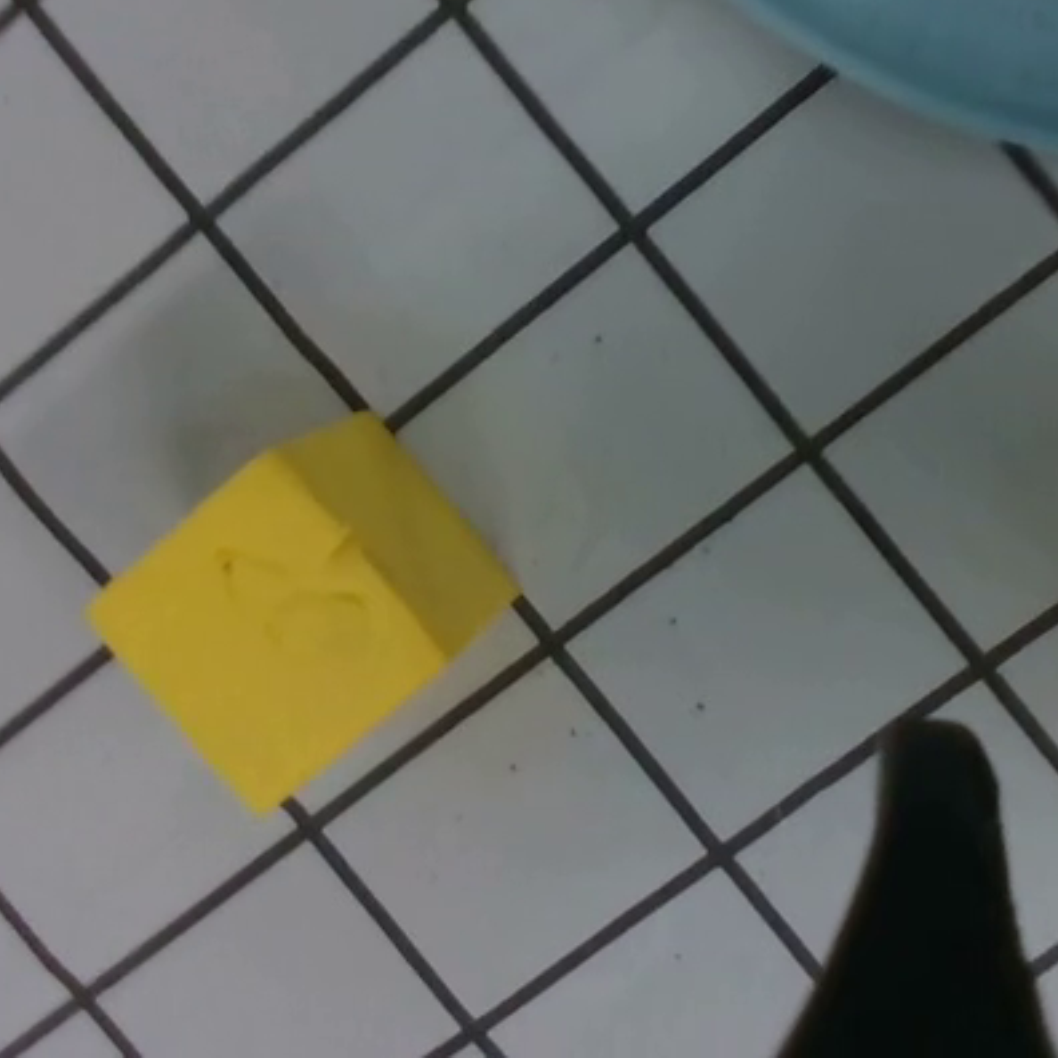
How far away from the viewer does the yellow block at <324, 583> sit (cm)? approximately 20.4 centimetres
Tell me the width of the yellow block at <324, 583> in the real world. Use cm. approximately 4.6 centimetres
